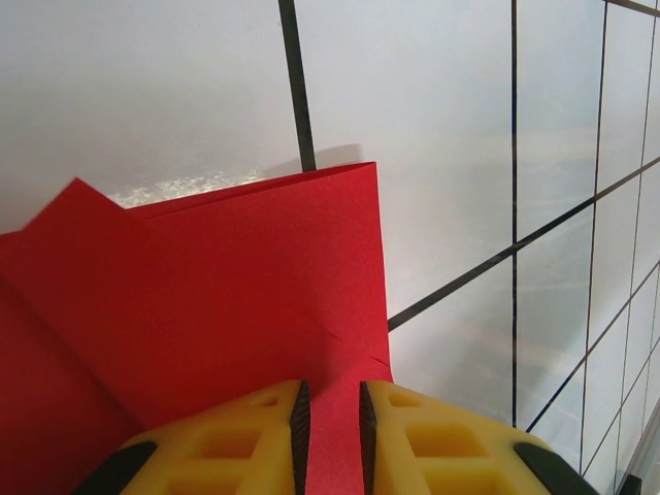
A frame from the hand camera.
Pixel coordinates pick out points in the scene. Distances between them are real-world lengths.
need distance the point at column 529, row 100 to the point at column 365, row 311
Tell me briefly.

Approximately 11.3 centimetres.

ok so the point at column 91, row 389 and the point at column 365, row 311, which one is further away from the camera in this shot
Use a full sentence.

The point at column 365, row 311 is the more distant one.

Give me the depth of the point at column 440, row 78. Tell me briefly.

The point at column 440, row 78 sits about 11.8 centimetres away.

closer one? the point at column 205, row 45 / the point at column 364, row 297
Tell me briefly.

Pretty sure it's the point at column 205, row 45.

